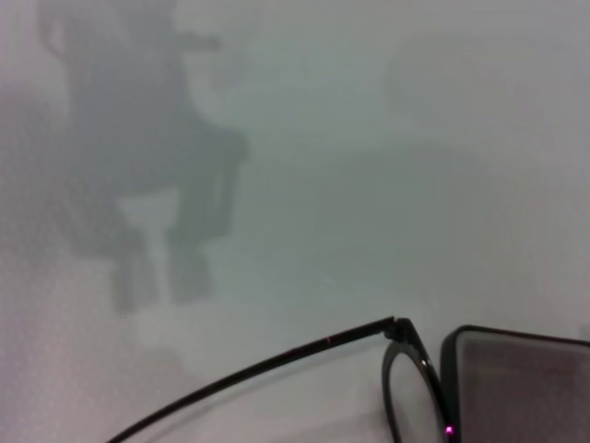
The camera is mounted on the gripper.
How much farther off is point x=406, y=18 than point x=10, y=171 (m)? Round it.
Measured from the camera, point x=406, y=18 sits behind point x=10, y=171 by 0.09 m.
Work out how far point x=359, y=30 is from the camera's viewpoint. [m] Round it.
The distance from the camera to point x=359, y=30 is 0.32 m.
